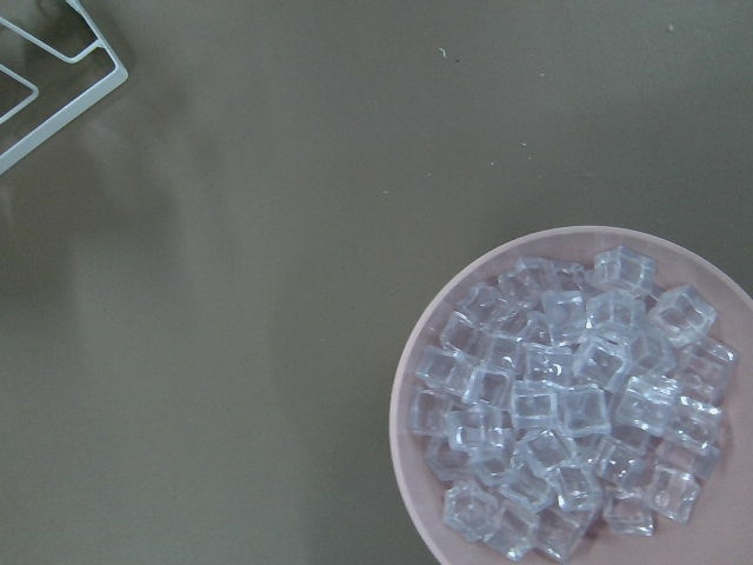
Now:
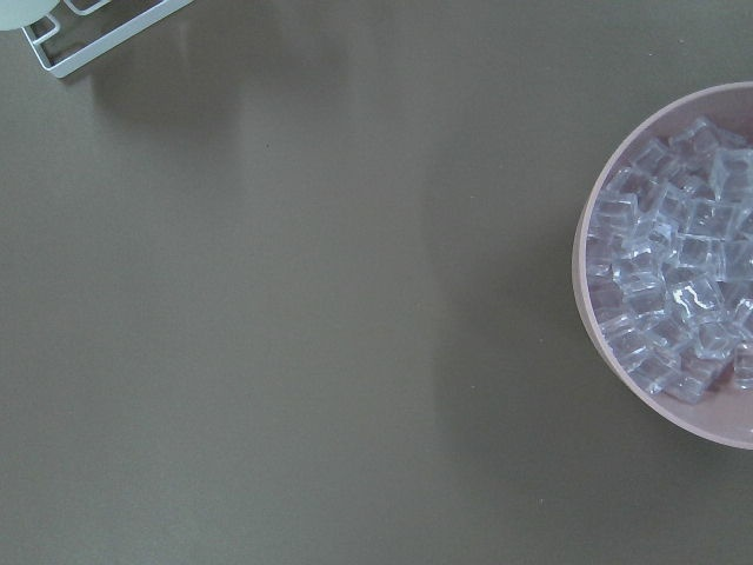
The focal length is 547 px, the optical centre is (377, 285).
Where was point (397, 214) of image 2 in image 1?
[245, 368]
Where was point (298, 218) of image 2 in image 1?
[143, 384]
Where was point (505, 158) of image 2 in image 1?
[351, 294]
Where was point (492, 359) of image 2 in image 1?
[362, 514]
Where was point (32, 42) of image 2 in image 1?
out of view
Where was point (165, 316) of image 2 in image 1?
[20, 503]
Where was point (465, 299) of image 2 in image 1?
[326, 451]
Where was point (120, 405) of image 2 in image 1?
out of view
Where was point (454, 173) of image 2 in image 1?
[300, 316]
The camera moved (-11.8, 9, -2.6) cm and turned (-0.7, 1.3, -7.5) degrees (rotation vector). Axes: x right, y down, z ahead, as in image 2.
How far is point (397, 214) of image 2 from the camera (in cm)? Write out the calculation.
Same point in image 1: (245, 368)
Lens distortion: small
Without the rotation = (245, 368) rotated by (0.7, -1.3, 7.5) degrees = (223, 343)
Parallax in x = 223 − 397 = -174 px
Pixels from centre = 223 − 377 = -154 px
Depth = (focal length × move right − pixels from centre × move ahead) ÷ parallax = (547 × (-11.8) − (-154) × (-2.6)) ÷ (-174) = (-6454.6 − 400.4) ÷ (-174) = -6855 ÷ (-174) = 39.4 cm
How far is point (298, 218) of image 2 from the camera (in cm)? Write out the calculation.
Same point in image 1: (143, 384)
Lens distortion: small
Without the rotation = (143, 384) rotated by (0.7, -1.3, 7.5) degrees = (118, 346)
Parallax in x = 118 − 298 = -180 px
Pixels from centre = 118 − 377 = -259 px
Depth = (focal length × move right − pixels from centre × move ahead) ÷ parallax = (547 × (-11.8) − (-259) × (-2.6)) ÷ (-180) = (-6454.6 − 673.4) ÷ (-180) = -7128 ÷ (-180) = 39.6 cm
